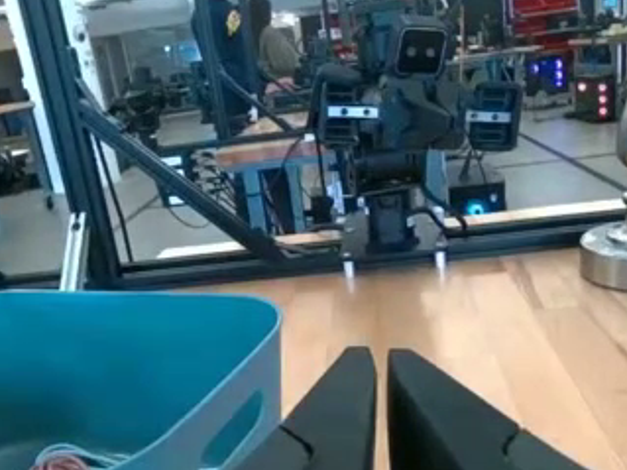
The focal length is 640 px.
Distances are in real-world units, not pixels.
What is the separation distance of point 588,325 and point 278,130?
5.788 ft

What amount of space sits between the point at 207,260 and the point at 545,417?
51.1 centimetres

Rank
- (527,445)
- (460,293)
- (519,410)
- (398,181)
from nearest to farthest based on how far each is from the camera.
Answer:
1. (527,445)
2. (519,410)
3. (460,293)
4. (398,181)

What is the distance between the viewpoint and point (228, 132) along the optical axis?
7.571ft

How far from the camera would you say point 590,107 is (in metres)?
4.78

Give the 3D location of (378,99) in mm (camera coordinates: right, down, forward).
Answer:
(64, -131, 629)

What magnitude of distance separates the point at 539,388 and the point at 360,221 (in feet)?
1.23

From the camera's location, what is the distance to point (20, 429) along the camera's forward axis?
18.85 inches

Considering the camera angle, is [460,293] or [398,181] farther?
[398,181]

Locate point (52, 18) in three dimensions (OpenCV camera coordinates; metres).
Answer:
(-0.287, -0.237, 0.718)

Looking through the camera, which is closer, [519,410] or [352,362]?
[352,362]

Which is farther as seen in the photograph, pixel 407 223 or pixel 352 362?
pixel 407 223

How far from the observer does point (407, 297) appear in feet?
2.15

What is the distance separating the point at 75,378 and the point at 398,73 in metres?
0.39

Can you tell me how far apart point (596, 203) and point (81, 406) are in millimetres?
677

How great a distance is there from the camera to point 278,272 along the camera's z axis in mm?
775

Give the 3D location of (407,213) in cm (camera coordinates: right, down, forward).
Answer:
(11.1, -2.5, 75.0)

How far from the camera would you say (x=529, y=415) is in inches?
16.60

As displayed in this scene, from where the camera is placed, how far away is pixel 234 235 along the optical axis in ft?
2.53

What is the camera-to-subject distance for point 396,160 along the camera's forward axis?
730 mm

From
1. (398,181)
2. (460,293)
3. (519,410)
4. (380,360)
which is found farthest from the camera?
(398,181)

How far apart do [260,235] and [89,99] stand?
0.822 ft

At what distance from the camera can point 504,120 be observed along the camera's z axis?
2.014 feet
